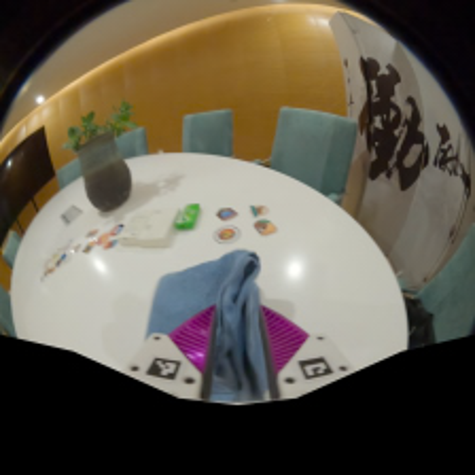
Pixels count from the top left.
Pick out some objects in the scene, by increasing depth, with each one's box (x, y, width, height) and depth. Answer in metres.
- round coaster: [214, 227, 26, 17], 0.411 m
- colorful sticker: [254, 221, 24, 14], 0.413 m
- white box: [119, 208, 59, 38], 0.414 m
- green packet: [174, 204, 25, 25], 0.439 m
- colorful sticker: [250, 206, 19, 10], 0.468 m
- colorful sticker: [216, 208, 22, 13], 0.474 m
- colorful sticker: [110, 225, 13, 10], 0.477 m
- dark grey vase: [78, 131, 53, 81], 0.484 m
- teal chair: [271, 106, 85, 98], 0.816 m
- teal chair: [182, 110, 51, 47], 1.276 m
- teal chair: [115, 127, 33, 32], 1.423 m

